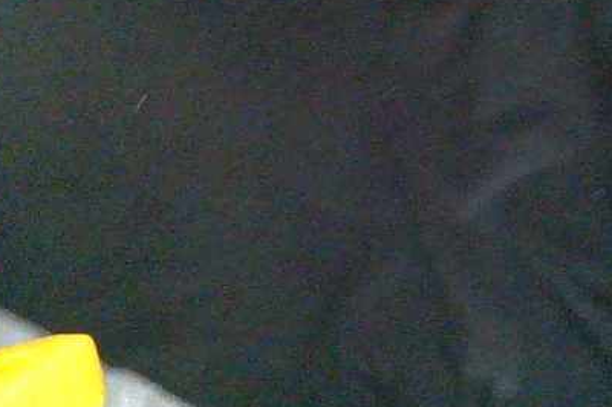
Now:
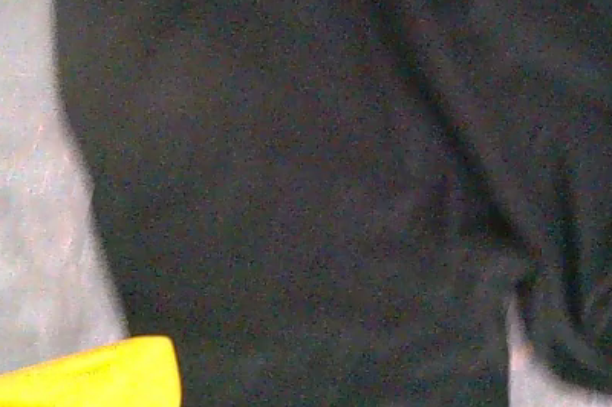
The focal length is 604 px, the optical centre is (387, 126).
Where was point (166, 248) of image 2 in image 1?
[385, 19]
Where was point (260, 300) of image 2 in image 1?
[493, 98]
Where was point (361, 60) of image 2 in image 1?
out of view
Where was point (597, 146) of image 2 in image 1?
out of view
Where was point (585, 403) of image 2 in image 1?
out of view
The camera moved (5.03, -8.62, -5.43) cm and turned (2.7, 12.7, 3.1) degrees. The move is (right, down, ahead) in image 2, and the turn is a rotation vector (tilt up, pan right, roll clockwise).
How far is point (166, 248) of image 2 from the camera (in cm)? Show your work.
Same point in image 1: (385, 19)
Lens distortion: small
Corrected for the turn = (385, 19) rotated by (-2.7, -12.7, -3.1) degrees = (244, 50)
Shift in y = 50 - 248 = -198 px
Pixels from centre = 50 - 126 = -76 px
Depth = (focal length × move down - pixels from centre × move ahead) / shift = (604 × (-8.62) - (-76) × (-5.43)) / (-198) = (-5206.48 - 412.68) / (-198) = -5619.16 / (-198) = 28.4 cm
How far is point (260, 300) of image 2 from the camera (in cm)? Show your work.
Same point in image 1: (493, 98)
Lens distortion: small
Corrected for the turn = (493, 98) rotated by (-2.7, -12.7, -3.1) degrees = (357, 125)
Shift in y = 125 - 300 = -175 px
Pixels from centre = 125 - 126 = -1 px
Depth = (focal length × move down - pixels from centre × move ahead) / shift = (604 × (-8.62) - (-1) × (-5.43)) / (-175) = (-5206.48 - 5.43) / (-175) = -5211.91 / (-175) = 29.8 cm
